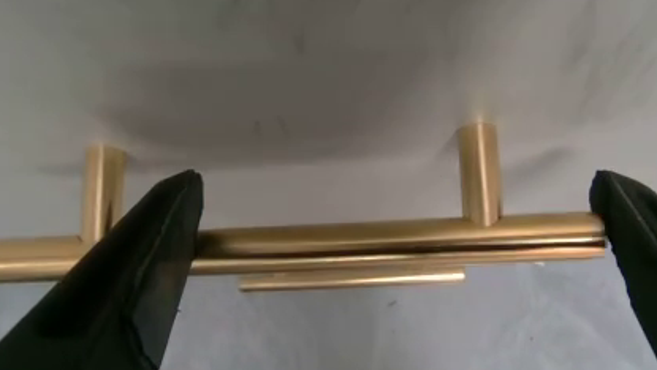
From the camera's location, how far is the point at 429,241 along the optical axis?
12.8 centimetres

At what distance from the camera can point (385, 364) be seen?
0.482 m

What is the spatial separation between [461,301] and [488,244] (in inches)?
14.81

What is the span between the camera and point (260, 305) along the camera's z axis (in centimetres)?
50.9

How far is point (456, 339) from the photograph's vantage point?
0.475 metres

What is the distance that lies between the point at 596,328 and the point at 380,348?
7.81 inches

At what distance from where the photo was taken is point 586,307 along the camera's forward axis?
45.9 cm

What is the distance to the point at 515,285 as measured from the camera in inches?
18.64

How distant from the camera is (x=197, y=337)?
0.516 m

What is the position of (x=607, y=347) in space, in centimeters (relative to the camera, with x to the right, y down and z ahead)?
(25.2, 14.7, 44.7)

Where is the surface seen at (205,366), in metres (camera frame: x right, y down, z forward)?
(-0.120, 0.178, 0.512)

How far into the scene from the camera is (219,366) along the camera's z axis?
0.509 meters

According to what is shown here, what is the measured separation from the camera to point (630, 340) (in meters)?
0.444

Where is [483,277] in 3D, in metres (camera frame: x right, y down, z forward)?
(0.147, 0.088, 0.479)
